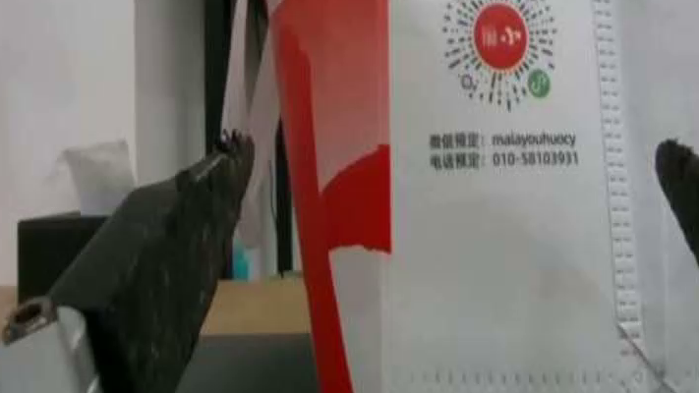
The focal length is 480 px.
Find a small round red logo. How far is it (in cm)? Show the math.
Location: (499, 39)
Edge pixels: (474, 36), (527, 36)
Apparent span = 527 - 474 = 53 px
Actual span ≈ 2.1 cm
Depth = focal length * actual span / apparent span = 480 * 2.1 / 53 = 19.0 cm
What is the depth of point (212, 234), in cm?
10.1
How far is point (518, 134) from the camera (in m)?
0.185
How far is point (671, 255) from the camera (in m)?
0.181
